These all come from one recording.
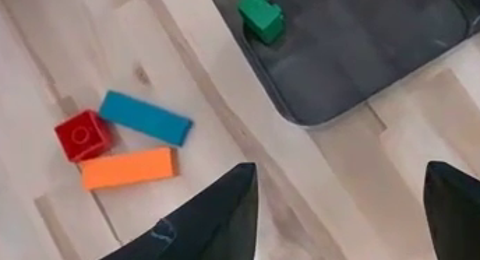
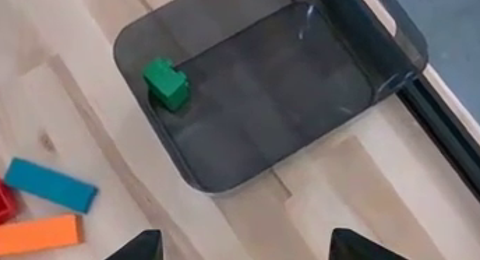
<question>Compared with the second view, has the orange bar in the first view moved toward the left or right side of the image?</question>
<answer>Right.</answer>
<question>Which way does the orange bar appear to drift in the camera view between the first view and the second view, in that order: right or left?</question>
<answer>Left.</answer>
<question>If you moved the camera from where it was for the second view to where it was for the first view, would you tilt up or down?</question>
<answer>Down.</answer>
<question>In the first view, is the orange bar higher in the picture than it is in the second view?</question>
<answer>Yes.</answer>
